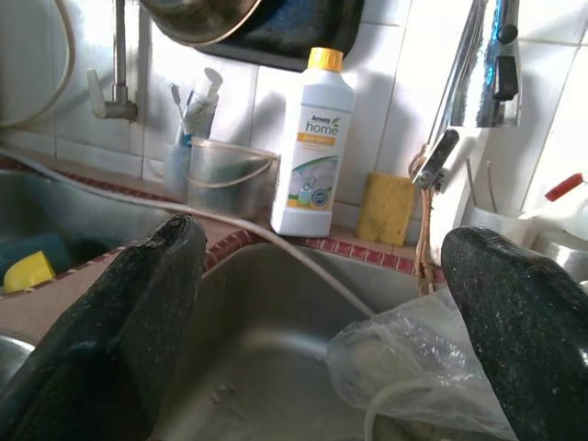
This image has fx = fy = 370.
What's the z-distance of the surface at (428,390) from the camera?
0.323 m
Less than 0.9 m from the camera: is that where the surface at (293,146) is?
yes
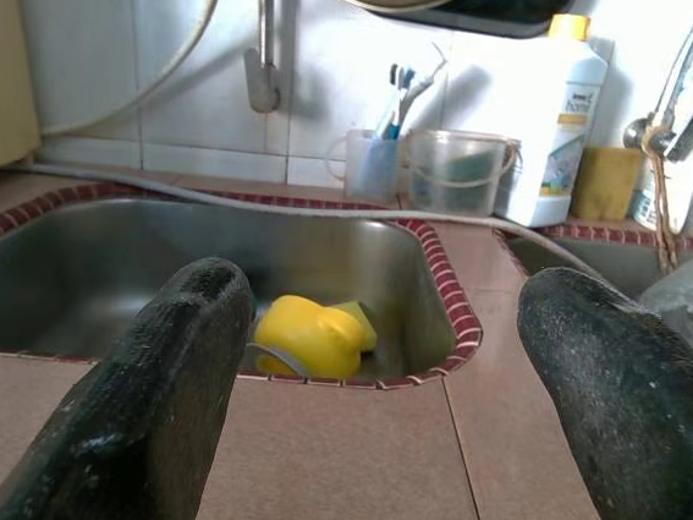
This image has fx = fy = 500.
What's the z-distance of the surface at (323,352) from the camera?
0.438 m
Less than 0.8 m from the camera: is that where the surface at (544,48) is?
yes
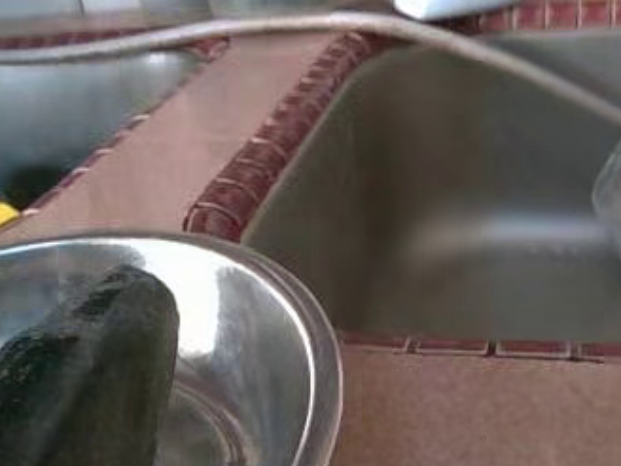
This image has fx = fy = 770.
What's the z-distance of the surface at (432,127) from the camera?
0.472 m
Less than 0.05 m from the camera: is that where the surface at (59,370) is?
no
